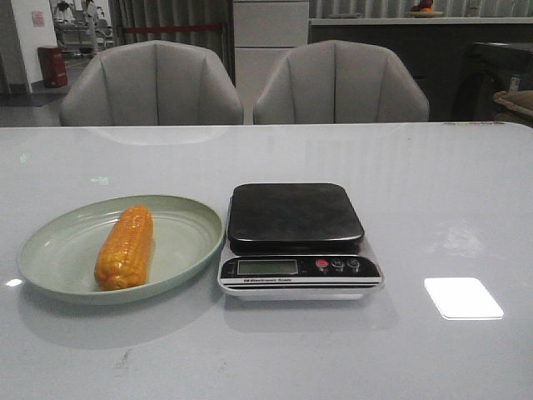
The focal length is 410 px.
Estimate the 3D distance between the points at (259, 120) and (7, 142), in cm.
59.7
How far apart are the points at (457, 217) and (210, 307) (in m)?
0.341
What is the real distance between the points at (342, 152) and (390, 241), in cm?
33.1
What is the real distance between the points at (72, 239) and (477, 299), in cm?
41.9
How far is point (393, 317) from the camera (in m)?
0.352
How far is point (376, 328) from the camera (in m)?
0.340
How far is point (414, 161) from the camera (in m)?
0.729
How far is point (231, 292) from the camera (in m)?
0.346
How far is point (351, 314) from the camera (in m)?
0.356
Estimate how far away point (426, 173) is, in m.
0.676
